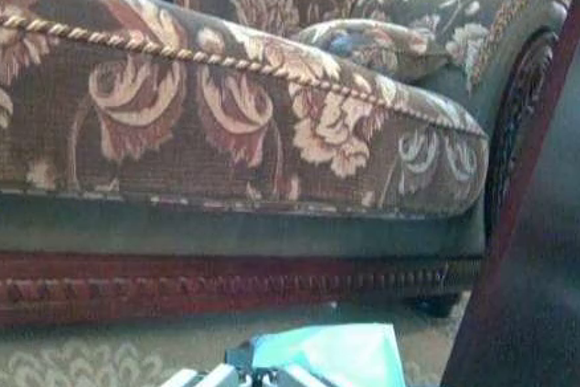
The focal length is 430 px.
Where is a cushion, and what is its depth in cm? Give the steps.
Pixel: (403, 53)
Opposite edges: (302, 31), (446, 63)
Size in pixels = sqrt((446 - 302)^2 + (63 - 31)^2) = 148 px
Actual size: about 38.7 cm
Distance = focal length * actual size / size in pixels = 430 * 38.7 / 148 = 112.4 cm
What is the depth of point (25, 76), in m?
0.516
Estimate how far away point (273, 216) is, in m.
0.832
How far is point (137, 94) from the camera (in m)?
0.586
